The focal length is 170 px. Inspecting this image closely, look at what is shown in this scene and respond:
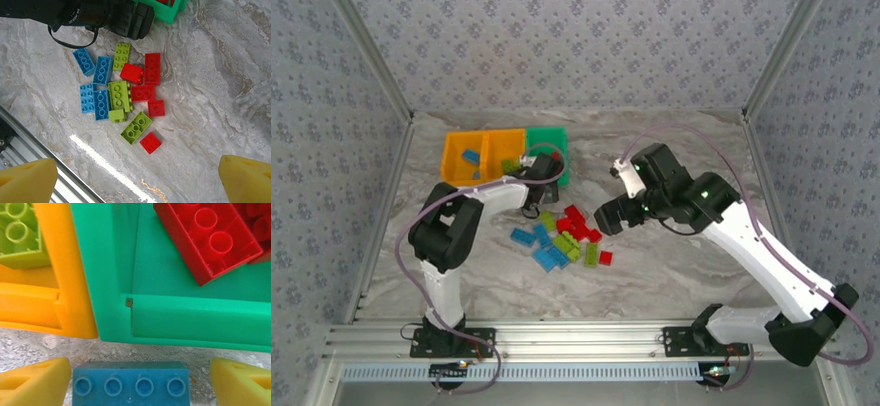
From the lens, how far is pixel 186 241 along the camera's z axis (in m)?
0.092

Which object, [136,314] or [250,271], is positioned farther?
[250,271]

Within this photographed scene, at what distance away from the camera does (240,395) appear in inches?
2.62

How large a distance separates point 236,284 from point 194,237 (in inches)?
1.77

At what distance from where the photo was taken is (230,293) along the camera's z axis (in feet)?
0.356

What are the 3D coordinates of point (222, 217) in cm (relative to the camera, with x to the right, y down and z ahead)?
(4.7, -4.8, 9.1)

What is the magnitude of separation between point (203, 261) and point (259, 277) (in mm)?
51

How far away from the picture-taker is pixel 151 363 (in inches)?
4.04

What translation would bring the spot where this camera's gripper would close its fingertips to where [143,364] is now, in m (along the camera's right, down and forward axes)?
(0.002, 0.001, 0.006)

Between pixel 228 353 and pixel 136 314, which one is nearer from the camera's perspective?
pixel 136 314

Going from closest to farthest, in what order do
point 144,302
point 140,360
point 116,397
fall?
point 144,302, point 116,397, point 140,360

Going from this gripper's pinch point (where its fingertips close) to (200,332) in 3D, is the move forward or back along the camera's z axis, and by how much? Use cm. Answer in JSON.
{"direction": "back", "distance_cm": 2.2}

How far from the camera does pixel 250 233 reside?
0.086m

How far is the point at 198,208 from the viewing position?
3.67 inches

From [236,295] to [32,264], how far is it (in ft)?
0.440

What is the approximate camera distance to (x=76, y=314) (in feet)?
0.225

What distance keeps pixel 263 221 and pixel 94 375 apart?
0.404 feet

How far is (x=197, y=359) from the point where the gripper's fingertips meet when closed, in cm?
4.0

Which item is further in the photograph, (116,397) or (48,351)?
(48,351)

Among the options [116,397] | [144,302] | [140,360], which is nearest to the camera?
[144,302]

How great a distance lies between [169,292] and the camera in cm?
11.0

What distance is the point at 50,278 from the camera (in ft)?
0.375

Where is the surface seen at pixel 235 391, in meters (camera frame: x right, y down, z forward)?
(0.042, 0.037, 0.070)

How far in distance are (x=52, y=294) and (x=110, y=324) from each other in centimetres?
2.8

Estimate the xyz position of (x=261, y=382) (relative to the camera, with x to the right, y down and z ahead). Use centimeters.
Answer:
(5.3, 3.3, 7.0)

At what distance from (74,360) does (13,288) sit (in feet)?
0.199

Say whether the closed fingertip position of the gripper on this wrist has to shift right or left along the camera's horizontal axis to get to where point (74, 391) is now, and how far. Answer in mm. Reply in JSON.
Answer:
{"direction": "left", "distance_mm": 36}
